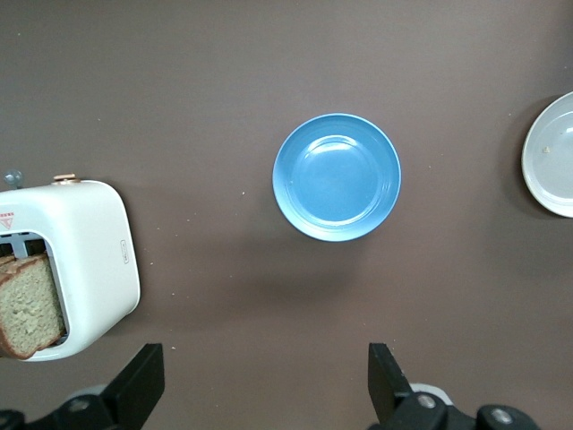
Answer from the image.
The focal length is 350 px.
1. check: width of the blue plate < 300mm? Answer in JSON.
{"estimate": true}
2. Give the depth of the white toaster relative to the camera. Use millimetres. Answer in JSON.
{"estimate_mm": 454}
